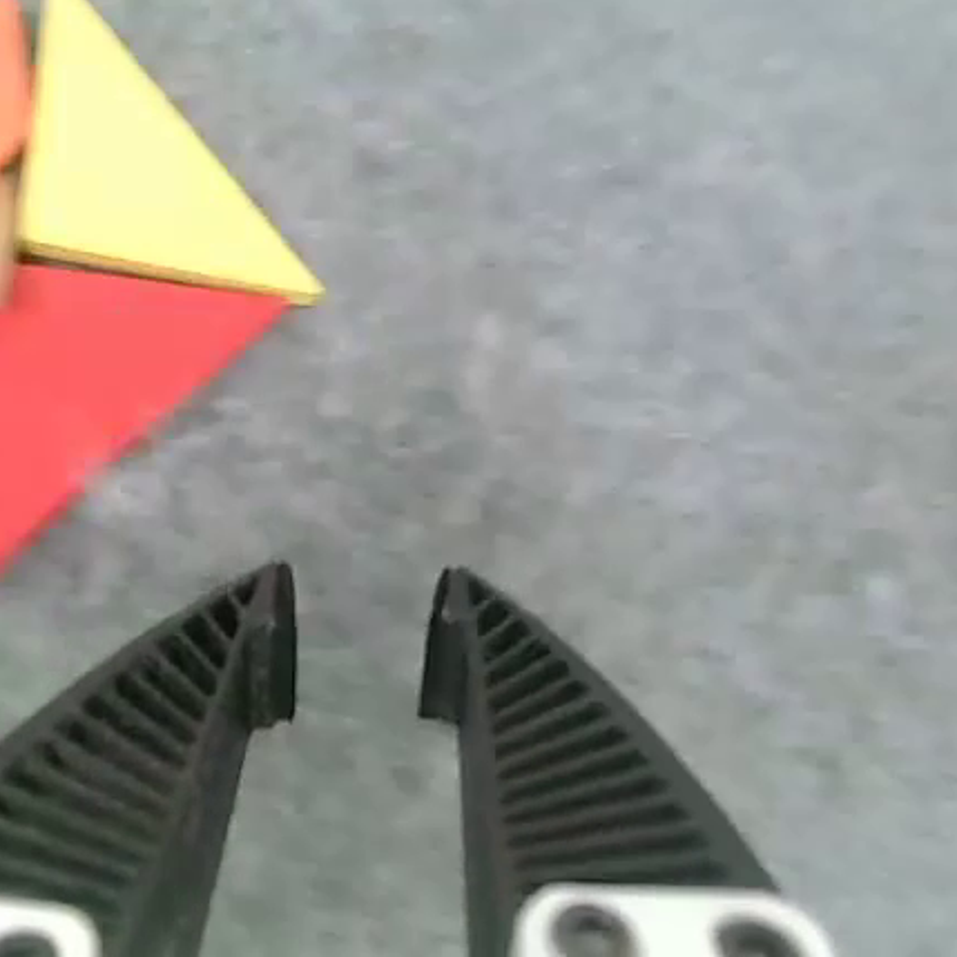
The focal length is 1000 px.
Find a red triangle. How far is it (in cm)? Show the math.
Position in the image: (90, 384)
Edge pixels: (7, 306), (133, 445)
Span in the image = sqrt((133 - 7)^2 + (445 - 306)^2) = 188 px
True span: about 4.0 cm
Depth = focal length * true span / span in the image = 1000 * 4.0 / 188 = 21.3 cm
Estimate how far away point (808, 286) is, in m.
0.313
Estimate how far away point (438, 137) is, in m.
0.271
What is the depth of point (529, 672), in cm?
11.0
